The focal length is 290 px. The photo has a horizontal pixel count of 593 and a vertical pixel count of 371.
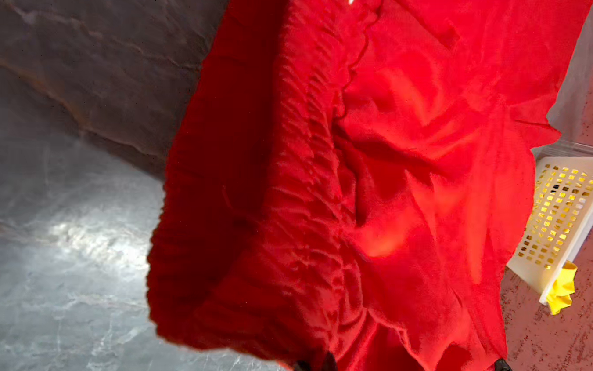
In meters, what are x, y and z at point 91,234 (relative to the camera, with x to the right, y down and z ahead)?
(-0.078, 0.018, 0.118)

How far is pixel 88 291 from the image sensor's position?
0.405 feet

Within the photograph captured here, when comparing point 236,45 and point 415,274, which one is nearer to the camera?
point 236,45

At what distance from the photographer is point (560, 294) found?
1.582 ft

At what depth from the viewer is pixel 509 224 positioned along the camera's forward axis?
0.37 meters

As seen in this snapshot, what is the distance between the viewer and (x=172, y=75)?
11.7 centimetres

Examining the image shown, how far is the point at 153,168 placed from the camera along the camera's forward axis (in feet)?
0.41

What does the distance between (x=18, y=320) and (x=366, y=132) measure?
171mm

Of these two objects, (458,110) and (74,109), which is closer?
(74,109)

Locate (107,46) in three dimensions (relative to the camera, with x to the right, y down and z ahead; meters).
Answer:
(-0.061, -0.042, 0.103)

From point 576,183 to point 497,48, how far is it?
14.82 inches

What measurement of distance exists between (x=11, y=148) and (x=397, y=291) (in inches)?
8.13

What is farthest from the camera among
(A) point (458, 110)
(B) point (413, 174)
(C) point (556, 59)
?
(C) point (556, 59)

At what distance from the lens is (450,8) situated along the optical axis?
0.614 ft

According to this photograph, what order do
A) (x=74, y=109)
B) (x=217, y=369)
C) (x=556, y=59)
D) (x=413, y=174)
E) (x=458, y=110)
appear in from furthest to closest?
(x=556, y=59) > (x=458, y=110) > (x=413, y=174) > (x=217, y=369) > (x=74, y=109)

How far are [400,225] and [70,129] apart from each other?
176 mm

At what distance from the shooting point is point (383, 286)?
0.648 feet

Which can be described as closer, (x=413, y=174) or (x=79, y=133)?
(x=79, y=133)

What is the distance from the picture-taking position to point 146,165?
0.400 ft

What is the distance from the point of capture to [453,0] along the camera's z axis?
0.609 ft

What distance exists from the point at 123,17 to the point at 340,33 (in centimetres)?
8.7

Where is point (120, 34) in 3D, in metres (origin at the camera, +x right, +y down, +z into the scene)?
(-0.058, -0.046, 0.104)

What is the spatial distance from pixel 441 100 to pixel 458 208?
0.11 meters
